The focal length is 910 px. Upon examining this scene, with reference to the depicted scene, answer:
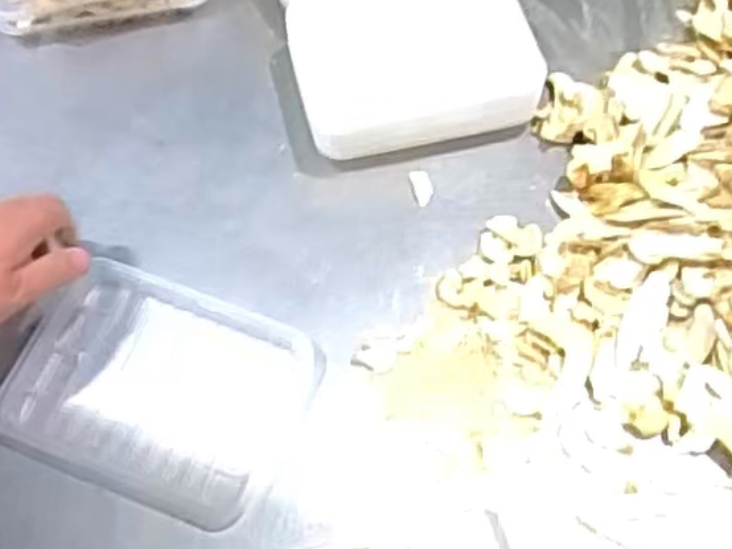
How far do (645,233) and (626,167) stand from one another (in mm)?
63

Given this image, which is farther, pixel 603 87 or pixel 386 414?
pixel 603 87

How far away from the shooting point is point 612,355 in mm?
650

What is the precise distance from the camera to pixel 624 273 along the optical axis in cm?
65.8

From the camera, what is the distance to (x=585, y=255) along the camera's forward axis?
67.1cm

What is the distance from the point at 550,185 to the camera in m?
0.72

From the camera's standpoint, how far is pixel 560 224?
693mm

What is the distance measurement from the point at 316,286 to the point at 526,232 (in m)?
0.17

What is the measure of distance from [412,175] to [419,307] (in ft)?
0.39

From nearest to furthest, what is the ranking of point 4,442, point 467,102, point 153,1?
point 4,442 → point 467,102 → point 153,1

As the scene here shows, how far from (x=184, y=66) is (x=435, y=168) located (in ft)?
0.75

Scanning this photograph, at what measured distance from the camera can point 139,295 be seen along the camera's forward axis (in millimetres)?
656

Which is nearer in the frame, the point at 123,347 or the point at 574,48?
the point at 123,347

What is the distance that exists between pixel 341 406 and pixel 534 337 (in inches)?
5.70

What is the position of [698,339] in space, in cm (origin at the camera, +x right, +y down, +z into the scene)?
(23.7, 4.6, 65.0)

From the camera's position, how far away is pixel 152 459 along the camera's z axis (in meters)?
0.61

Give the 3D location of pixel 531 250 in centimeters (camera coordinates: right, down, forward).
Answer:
(12.6, -1.8, 69.2)

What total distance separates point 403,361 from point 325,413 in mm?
65

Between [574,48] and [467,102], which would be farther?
[574,48]

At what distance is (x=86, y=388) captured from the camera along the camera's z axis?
642 millimetres

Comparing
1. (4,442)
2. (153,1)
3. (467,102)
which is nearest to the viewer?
(4,442)

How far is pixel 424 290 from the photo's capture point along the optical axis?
26.74 inches

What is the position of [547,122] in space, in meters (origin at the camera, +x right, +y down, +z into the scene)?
(0.149, -0.125, 0.743)
